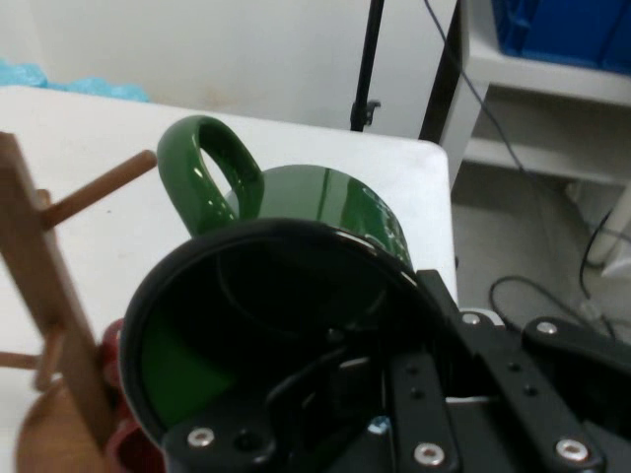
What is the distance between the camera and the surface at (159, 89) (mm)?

1184

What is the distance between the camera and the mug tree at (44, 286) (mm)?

303

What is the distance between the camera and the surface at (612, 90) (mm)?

1084

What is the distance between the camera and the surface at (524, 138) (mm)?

1297

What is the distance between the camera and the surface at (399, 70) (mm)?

1111

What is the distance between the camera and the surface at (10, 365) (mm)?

358

